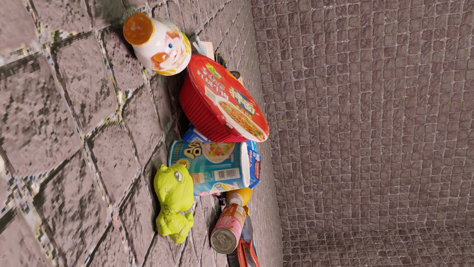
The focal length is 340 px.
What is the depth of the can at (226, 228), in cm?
73.8
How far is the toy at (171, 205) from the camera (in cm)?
45.6
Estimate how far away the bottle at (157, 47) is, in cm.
41.2
